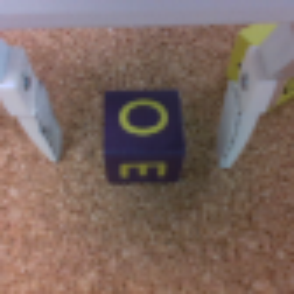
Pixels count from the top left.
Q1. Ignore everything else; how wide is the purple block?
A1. 3.2 cm

